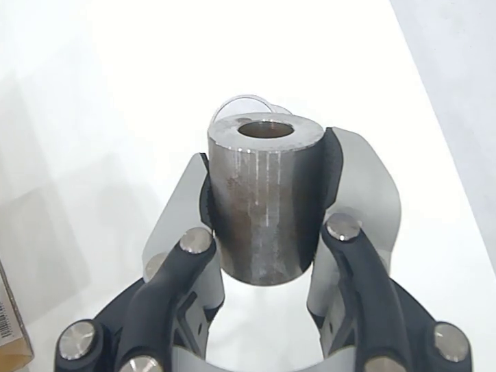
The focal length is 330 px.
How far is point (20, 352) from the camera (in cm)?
29.4
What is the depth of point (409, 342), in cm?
7.0
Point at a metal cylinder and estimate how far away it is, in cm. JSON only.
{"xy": [265, 159], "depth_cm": 9.2}
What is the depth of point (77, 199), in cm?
29.9
